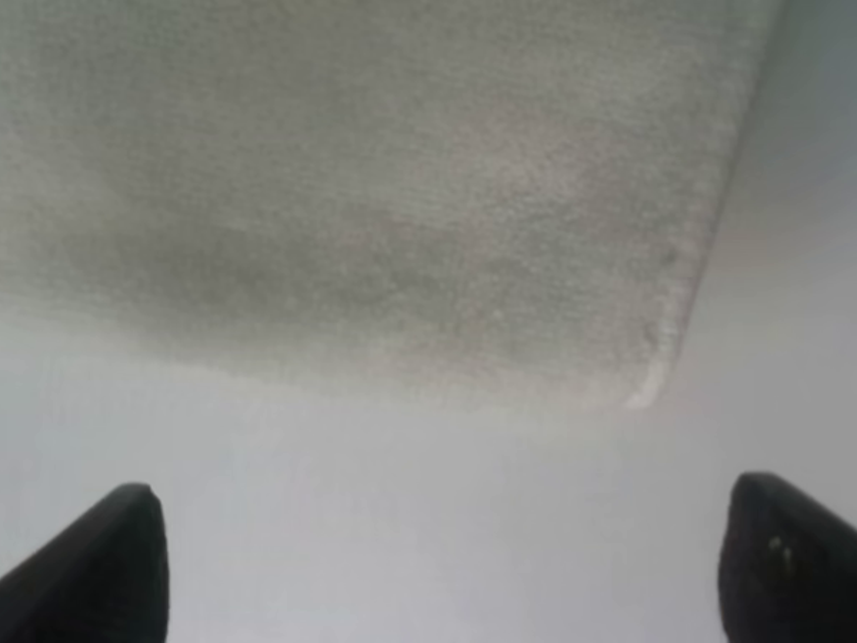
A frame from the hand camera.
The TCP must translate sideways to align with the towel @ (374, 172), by 0.3 in left.
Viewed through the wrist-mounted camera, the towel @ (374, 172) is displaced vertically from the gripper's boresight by 1.6 in up.
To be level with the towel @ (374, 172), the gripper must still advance 1.5 in.
